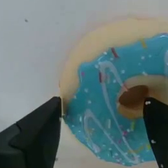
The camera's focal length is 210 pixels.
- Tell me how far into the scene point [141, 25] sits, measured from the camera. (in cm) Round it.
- About 10 centimeters.
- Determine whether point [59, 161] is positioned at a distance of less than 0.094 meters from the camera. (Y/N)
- N.
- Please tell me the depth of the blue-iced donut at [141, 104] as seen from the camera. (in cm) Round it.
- About 11 centimeters.
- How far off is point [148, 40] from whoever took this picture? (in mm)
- About 91 millimeters.
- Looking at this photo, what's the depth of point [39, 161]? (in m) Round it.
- About 0.07 meters.
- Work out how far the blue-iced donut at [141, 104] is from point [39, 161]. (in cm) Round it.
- About 6 centimeters.
